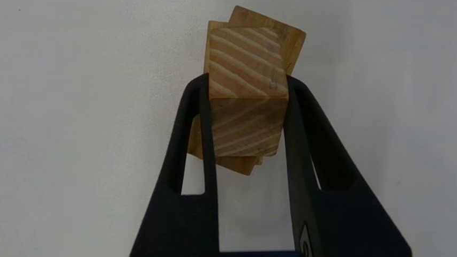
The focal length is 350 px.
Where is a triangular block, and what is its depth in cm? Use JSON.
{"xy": [248, 81], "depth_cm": 11.6}
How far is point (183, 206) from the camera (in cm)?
7.9
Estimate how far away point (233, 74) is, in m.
0.118
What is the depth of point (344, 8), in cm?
16.9
